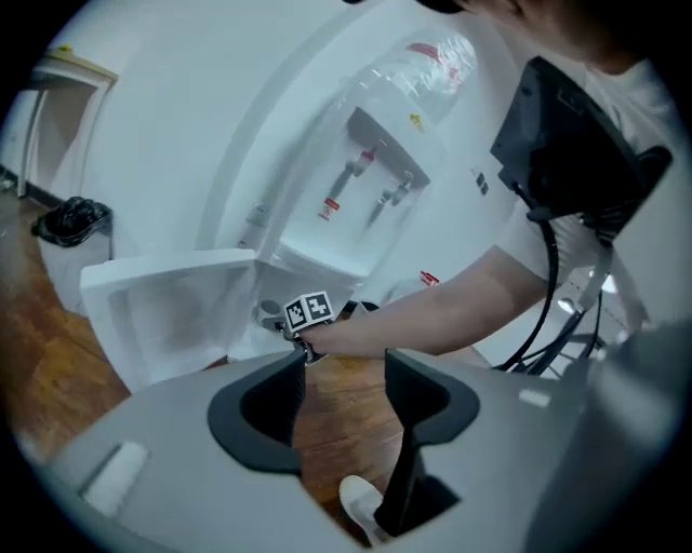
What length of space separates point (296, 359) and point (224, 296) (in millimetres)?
325

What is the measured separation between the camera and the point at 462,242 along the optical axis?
1037mm

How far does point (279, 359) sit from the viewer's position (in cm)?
7.5

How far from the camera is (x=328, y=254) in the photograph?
0.34 meters

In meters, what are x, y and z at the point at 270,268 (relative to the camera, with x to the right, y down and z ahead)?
(-0.159, -0.016, 0.326)

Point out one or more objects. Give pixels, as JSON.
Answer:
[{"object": "black bin", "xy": [70, 221]}, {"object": "water dispenser", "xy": [368, 205]}]

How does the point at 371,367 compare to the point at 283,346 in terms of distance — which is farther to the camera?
the point at 371,367

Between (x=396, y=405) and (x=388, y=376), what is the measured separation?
0.02 meters

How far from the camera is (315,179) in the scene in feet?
0.86

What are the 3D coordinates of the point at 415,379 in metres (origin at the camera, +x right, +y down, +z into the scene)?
(0.031, 0.047, 0.063)

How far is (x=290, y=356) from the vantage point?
0.08 m

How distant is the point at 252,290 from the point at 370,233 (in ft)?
0.96

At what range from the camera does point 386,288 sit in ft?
3.25

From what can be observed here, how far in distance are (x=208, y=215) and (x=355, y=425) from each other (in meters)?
0.91

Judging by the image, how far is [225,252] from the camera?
0.817 feet

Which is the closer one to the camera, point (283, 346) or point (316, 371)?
point (283, 346)

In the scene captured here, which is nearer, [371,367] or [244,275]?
[244,275]

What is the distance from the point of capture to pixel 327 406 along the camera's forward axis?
48.6 cm
